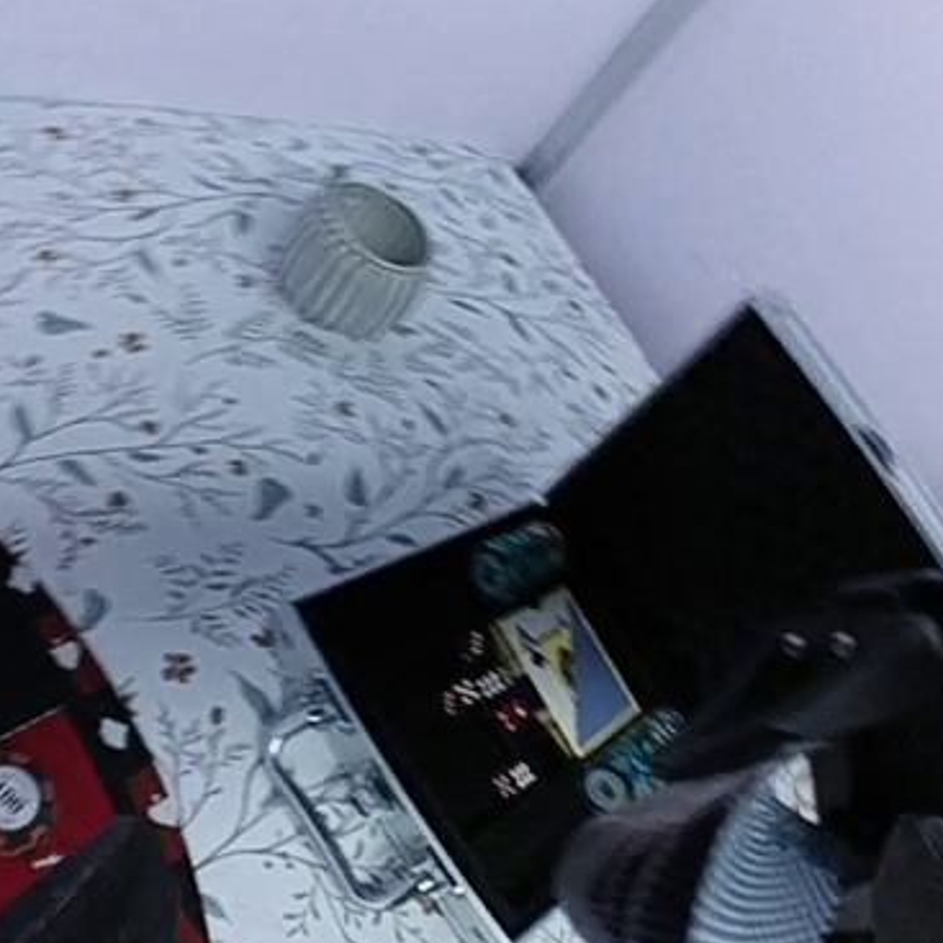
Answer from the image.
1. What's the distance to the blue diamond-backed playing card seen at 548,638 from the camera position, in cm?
The camera is 50.2 cm from the blue diamond-backed playing card seen at 548,638.
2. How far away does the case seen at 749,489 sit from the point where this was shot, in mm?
Depth: 465 mm.
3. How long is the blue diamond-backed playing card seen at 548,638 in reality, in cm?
About 9.1 cm, I think.
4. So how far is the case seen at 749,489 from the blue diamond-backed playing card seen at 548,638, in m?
About 0.145 m.
